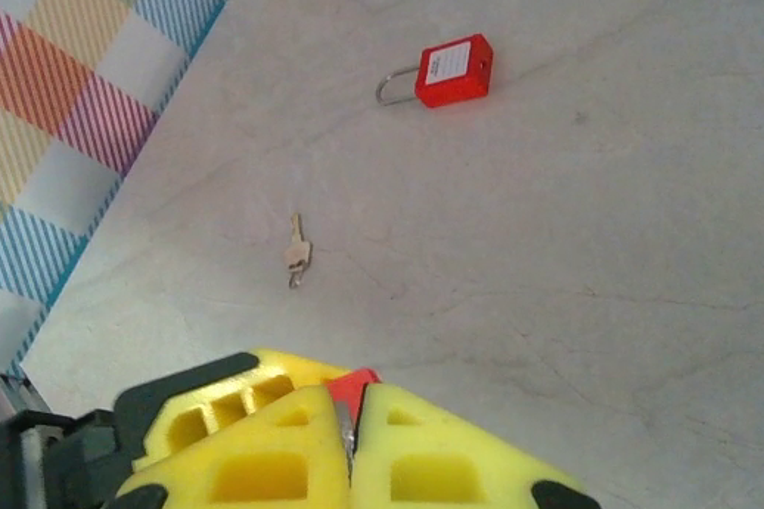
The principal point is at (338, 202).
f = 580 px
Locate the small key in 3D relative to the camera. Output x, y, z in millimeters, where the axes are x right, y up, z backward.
(-30, -38, -418)
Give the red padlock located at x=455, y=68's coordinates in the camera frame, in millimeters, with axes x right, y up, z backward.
(76, 87, -376)
